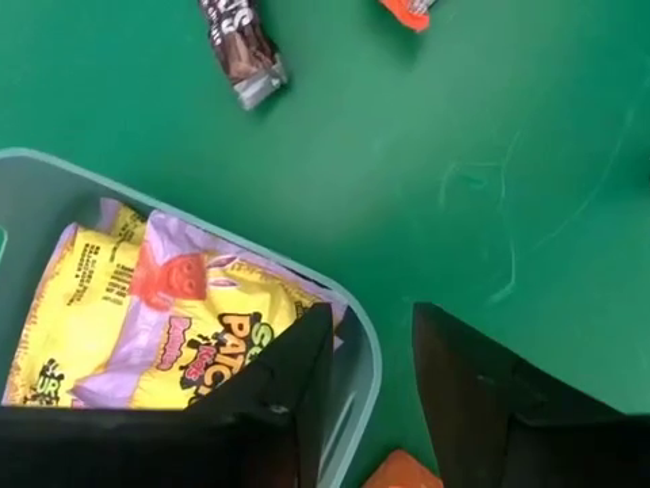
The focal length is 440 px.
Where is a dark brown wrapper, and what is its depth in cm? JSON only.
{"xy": [241, 45], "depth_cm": 17.1}
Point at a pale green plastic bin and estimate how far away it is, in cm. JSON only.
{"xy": [22, 191], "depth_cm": 16.8}
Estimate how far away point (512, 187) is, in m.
0.18
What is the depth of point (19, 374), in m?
0.16
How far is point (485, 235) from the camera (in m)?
0.18
